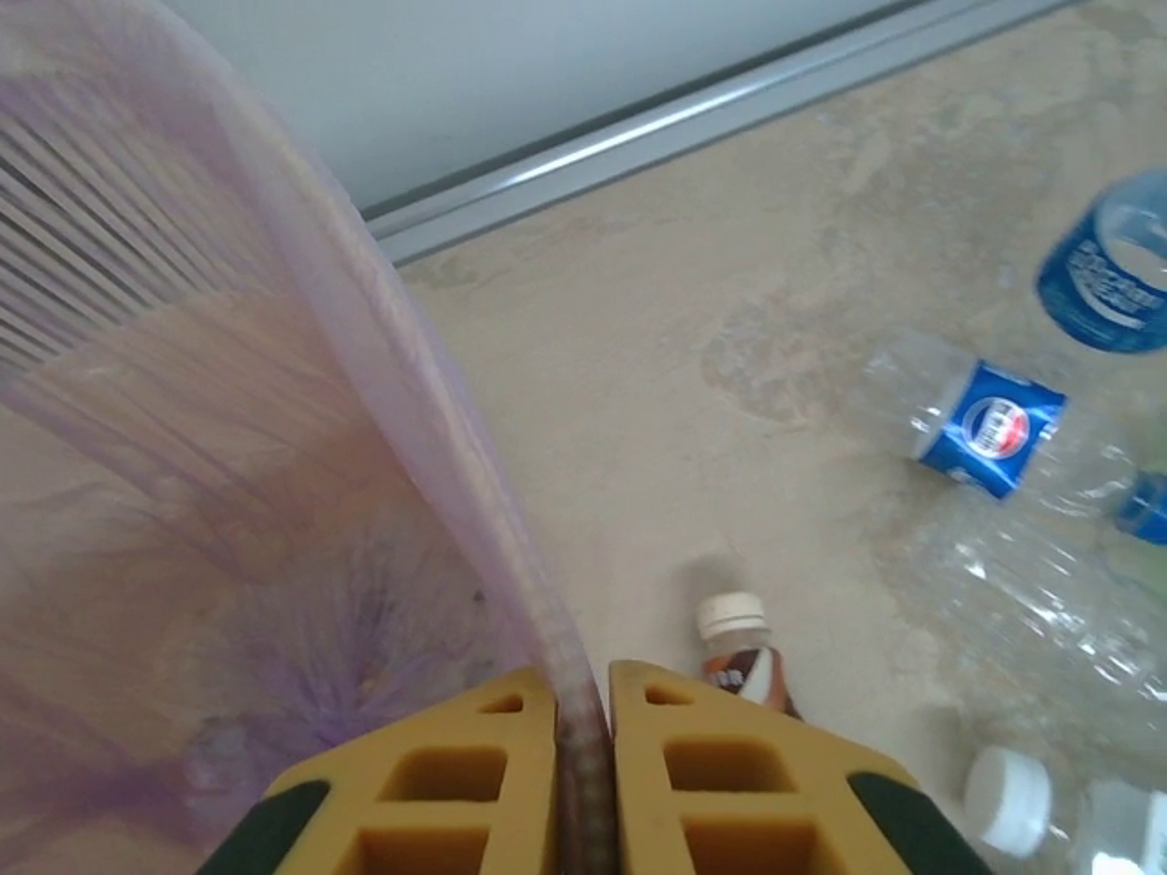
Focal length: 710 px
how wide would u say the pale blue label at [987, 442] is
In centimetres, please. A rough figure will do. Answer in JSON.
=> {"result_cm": 4}
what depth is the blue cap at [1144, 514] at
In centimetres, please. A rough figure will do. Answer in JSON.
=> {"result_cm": 32}
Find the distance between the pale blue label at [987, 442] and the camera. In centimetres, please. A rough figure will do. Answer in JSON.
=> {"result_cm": 32}
